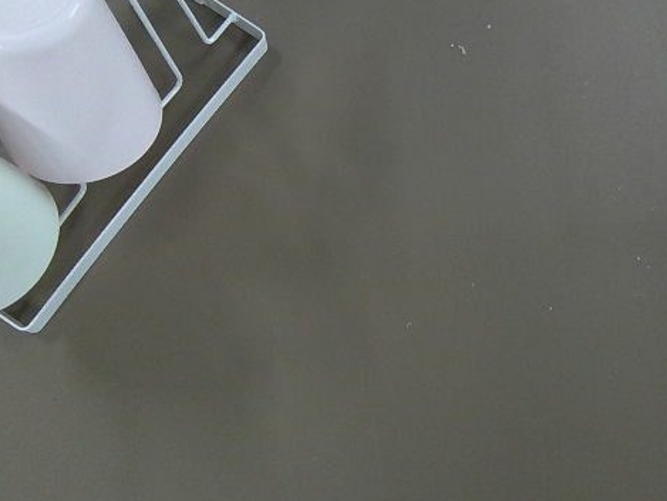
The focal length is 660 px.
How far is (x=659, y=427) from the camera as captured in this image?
1.230 ft

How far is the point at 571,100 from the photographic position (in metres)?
0.422

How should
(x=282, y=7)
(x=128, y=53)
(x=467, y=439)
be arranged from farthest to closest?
(x=282, y=7) > (x=467, y=439) > (x=128, y=53)

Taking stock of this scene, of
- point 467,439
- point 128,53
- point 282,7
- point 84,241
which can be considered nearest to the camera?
point 128,53

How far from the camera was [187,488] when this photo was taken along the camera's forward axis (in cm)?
37.1

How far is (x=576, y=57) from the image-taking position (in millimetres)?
429

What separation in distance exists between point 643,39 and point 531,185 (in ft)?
0.447

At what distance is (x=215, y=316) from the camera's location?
0.392 metres

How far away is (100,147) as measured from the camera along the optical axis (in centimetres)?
30.6

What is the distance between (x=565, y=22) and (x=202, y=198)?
0.880 feet

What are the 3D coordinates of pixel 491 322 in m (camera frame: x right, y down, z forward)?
(0.094, 0.043, 0.390)

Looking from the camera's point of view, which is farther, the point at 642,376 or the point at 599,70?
the point at 599,70

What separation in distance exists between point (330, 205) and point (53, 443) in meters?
0.203

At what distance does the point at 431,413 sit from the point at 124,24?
31.0 centimetres

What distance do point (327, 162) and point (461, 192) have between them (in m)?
0.086

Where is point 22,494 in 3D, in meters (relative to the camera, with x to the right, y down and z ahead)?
(-0.166, 0.131, 0.372)

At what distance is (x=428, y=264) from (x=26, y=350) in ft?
0.773

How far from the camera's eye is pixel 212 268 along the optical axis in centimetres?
39.9

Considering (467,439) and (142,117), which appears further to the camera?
(467,439)

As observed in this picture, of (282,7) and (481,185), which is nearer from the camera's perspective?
(481,185)

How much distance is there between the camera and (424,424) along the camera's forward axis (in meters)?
0.377

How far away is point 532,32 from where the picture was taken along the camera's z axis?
0.433 metres

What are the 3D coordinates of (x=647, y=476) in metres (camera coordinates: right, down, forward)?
(0.179, 0.128, 0.369)
